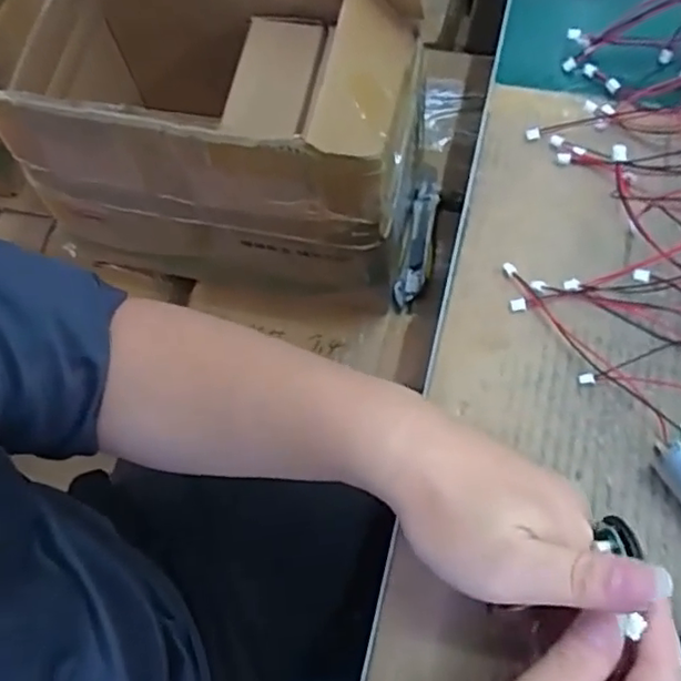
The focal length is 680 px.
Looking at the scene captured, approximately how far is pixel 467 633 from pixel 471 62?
27.68 inches

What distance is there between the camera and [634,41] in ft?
1.638

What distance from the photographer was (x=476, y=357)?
1.369ft

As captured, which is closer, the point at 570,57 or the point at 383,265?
the point at 570,57

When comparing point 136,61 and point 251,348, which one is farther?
point 136,61

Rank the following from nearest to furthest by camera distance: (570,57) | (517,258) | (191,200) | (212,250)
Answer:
1. (517,258)
2. (570,57)
3. (191,200)
4. (212,250)

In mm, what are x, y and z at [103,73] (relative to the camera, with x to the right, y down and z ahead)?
(-260, -294, 743)

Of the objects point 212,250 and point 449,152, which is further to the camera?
point 449,152

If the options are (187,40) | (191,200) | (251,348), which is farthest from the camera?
(187,40)

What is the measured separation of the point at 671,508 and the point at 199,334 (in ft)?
0.908

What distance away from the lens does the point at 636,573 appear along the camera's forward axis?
0.822ft

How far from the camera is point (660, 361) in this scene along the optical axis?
0.415 meters

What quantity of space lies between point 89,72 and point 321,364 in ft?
1.808

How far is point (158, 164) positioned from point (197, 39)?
0.249 metres

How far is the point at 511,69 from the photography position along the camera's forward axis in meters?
0.520

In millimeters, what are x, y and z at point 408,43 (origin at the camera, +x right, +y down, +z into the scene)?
(64, -279, 632)

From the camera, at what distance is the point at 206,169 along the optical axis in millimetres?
540

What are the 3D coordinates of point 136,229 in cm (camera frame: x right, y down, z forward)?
(-19.5, -10.7, 65.0)

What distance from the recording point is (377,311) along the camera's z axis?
0.727 metres

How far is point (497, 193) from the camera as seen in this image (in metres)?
0.473

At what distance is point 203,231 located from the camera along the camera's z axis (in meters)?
0.617

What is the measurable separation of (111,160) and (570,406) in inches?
16.07
